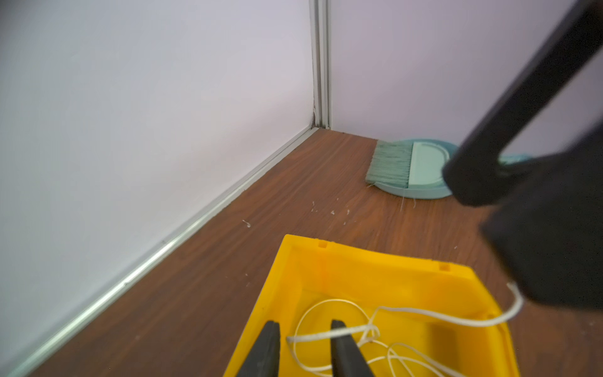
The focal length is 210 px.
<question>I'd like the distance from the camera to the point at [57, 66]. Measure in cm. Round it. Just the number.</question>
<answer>19</answer>
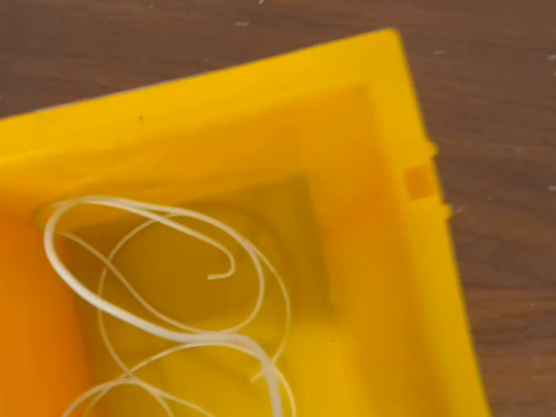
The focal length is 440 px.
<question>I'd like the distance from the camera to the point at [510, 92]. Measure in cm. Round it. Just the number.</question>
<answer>23</answer>
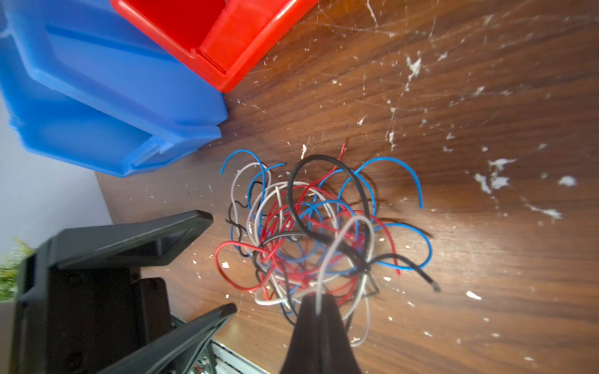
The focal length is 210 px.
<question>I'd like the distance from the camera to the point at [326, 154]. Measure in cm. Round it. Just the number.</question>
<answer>16</answer>
